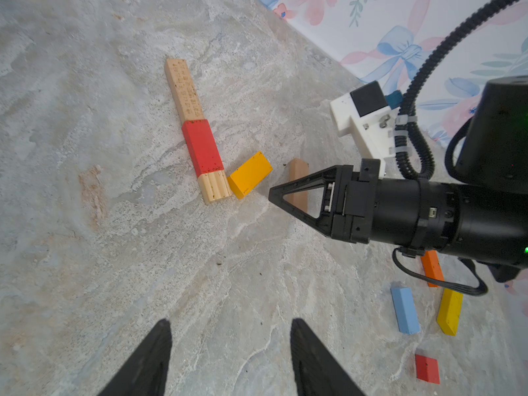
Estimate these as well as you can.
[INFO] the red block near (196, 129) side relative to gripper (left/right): left
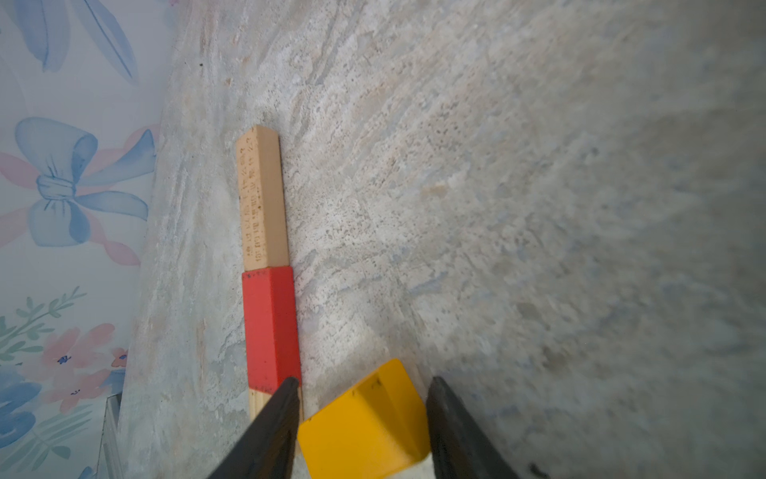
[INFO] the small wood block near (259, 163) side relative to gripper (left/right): left
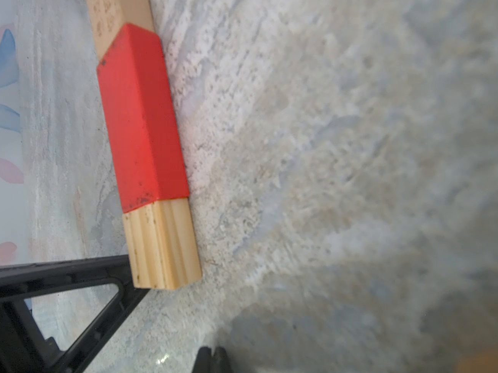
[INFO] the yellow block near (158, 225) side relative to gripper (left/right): left
